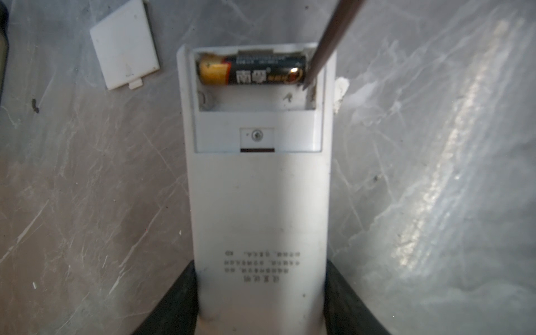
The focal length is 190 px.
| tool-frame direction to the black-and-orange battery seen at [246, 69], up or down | up |
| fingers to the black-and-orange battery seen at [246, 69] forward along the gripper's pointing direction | 0.7 in |
